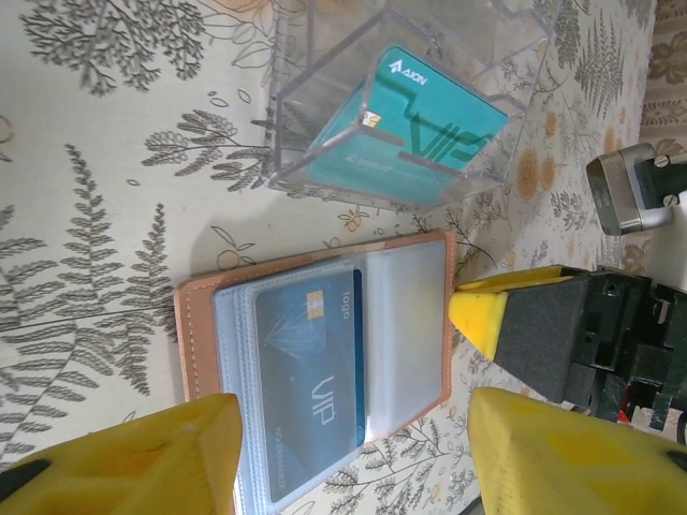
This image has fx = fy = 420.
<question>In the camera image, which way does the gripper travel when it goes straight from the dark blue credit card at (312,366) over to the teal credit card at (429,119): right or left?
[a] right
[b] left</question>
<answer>[a]</answer>
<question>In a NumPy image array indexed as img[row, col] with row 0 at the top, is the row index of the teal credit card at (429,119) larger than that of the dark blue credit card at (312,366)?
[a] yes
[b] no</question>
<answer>[b]</answer>
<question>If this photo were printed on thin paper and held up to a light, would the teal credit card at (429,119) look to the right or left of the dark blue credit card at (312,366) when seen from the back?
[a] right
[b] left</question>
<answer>[b]</answer>
